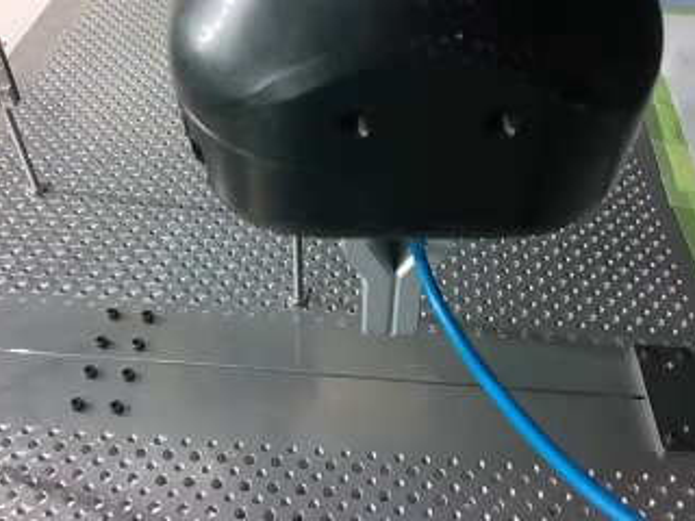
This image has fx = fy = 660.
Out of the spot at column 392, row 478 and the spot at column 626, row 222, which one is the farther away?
spot at column 626, row 222
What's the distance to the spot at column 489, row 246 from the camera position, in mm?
648
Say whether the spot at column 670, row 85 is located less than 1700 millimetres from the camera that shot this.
Yep
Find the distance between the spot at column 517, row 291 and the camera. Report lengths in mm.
606
